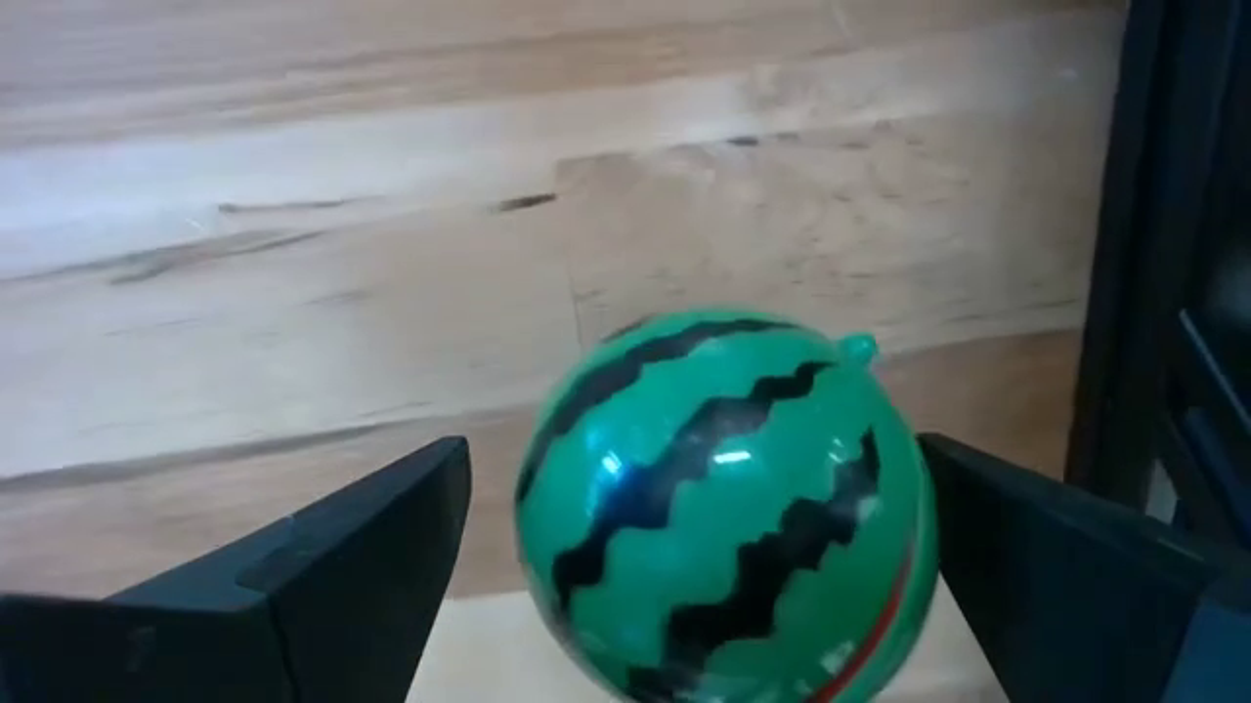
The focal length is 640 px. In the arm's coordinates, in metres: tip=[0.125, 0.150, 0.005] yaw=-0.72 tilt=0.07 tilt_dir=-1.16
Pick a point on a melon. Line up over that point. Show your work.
Melon: pixel (722, 512)
Spot straight below the gripper: (701, 462)
Gap right in the picture ~ -0.003 m
Gap up in the picture ~ 0.015 m, ignoring height (the point only appears below the landing spot because of the viewpoint)
Picture right, in the arm's axes = (cos(yaw), sin(yaw)) = (cos(-0.72), sin(-0.72)) = (0.752, -0.659)
Picture up, in the arm's axes = (-sin(yaw), cos(yaw)) = (0.659, 0.752)
Move = gap right * picture right + gap up * picture up = -0.003 * (0.752, -0.659) + 0.015 * (0.659, 0.752) = (0.008, 0.013) m
Goal = tip + move = (0.125, 0.150) + (0.008, 0.013) = (0.133, 0.163) m
Distance to move = sqrt(0.008**2 + 0.013**2) = 0.015 m
Lined up to begin with (within 0.02 m)? 0.015 < 0.02, so yes
